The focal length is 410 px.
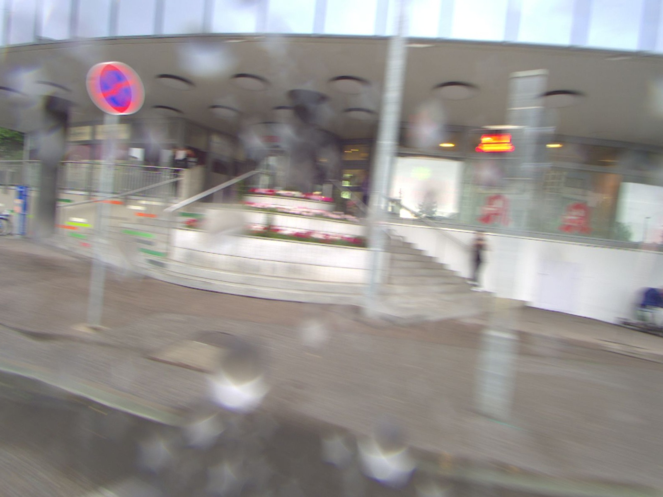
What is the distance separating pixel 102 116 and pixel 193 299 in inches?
129

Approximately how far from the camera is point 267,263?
27.4ft

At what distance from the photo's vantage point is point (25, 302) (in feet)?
19.9

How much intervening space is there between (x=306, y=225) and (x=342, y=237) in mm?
856

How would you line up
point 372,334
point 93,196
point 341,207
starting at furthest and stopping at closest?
1. point 93,196
2. point 341,207
3. point 372,334

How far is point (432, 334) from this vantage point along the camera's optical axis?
7123 mm

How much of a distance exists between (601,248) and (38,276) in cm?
1479

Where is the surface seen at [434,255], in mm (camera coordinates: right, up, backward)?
(3237, -211, -12851)

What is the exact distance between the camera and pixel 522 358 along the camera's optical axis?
638cm

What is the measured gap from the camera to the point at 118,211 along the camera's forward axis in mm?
13770

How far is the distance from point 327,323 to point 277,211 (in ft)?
11.7

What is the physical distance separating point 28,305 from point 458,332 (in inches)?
276

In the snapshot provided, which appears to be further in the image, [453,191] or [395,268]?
[453,191]

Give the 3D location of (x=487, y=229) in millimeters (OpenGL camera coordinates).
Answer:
(4841, 552, -12697)

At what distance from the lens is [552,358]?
650cm

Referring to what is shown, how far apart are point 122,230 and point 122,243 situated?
1.82m

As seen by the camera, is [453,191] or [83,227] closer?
[453,191]

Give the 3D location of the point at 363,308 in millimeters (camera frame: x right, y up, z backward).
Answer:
(622, -1129, -7906)

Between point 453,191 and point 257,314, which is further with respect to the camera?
point 453,191

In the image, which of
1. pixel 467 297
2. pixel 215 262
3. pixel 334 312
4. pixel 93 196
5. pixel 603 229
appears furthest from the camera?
pixel 93 196

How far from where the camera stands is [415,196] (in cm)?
1294

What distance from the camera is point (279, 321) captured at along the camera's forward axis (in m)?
6.64

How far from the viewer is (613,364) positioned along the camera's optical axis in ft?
22.2
